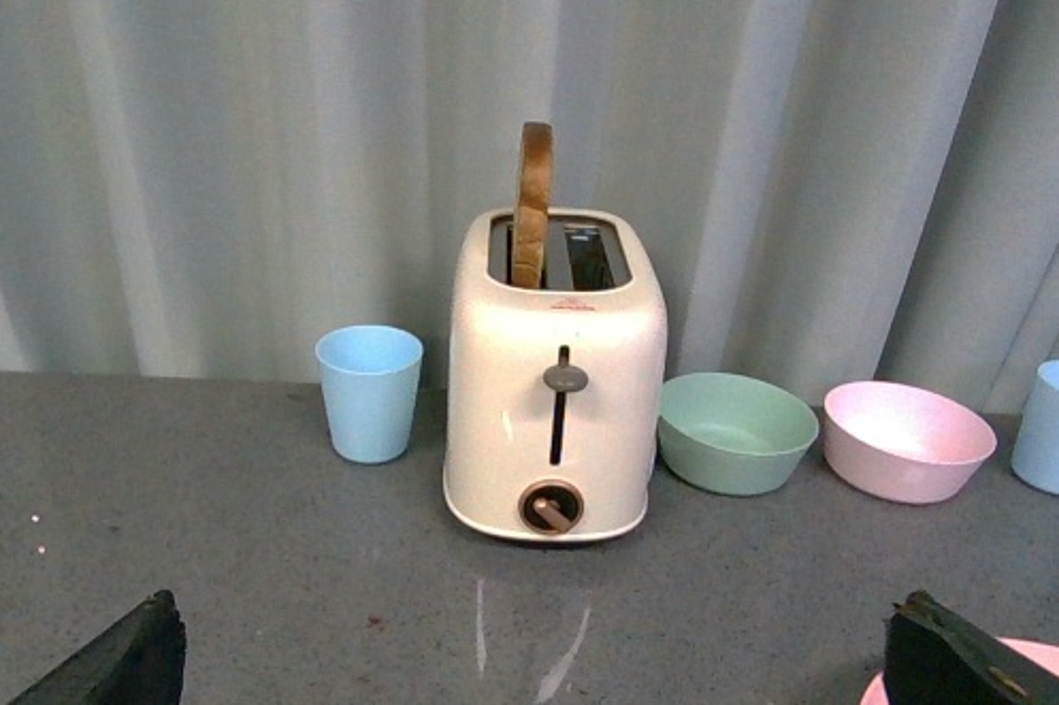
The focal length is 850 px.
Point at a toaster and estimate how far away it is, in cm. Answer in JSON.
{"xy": [557, 363], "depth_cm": 47.9}
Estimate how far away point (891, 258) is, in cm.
64.2
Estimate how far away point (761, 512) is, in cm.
60.7
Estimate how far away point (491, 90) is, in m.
0.62
